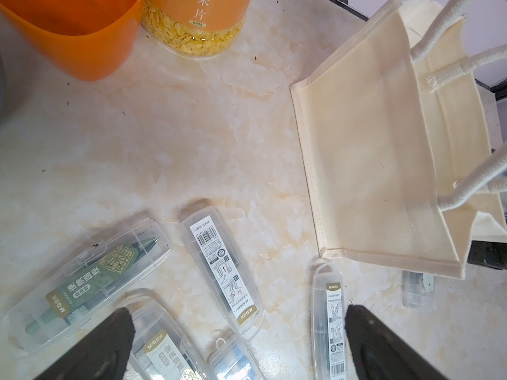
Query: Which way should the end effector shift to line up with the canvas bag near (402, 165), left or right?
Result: Right
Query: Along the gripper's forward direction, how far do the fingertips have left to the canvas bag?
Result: 13.2 centimeters
